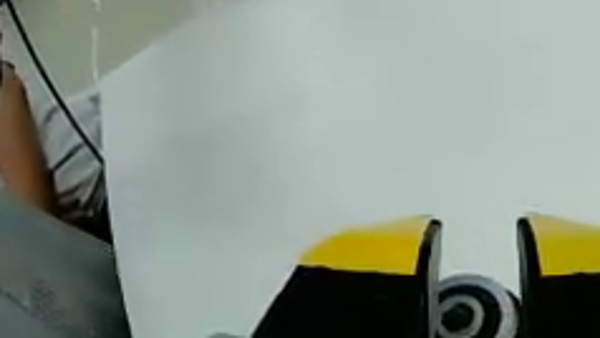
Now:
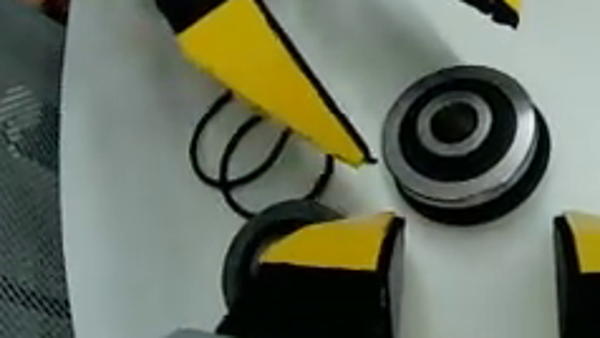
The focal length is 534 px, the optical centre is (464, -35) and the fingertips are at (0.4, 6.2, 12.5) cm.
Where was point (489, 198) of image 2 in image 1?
out of view
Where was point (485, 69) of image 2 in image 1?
[474, 278]
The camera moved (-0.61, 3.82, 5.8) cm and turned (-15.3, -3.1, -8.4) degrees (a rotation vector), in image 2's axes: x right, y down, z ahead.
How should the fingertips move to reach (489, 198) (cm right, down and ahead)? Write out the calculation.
Match in image 1: out of view, so can't triangulate
Depth ≈ 12.0 cm
Right of the camera ≈ 0.6 cm
Down from the camera ≈ 5.6 cm
From the fingertips = (right, down, depth) - fingertips = (0.6, 5.6, 12.0) - (0.4, 6.2, 12.5) = (0.2, -0.6, -0.5) cm
Would closing now pinch that exact spot? yes
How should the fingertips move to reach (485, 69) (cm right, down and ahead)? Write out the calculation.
Match in image 1: (474, 278)
Lens distortion: too large to triangulate
Depth ≈ 14.3 cm
Right of the camera = (x - centre x) · depth / focal length = (485 - 464) · 14.3 / 534 = 0.6 cm
Down from the camera = (y - centre y) · depth / focal length = (69 - (-35)) · 14.3 / 534 = 2.8 cm
From the fingertips = (right, down, depth) - fingertips = (0.6, 2.8, 14.3) - (0.4, 6.2, 12.5) = (0.2, -3.4, 1.8) cm
Would closing now pinch that exact spot? no
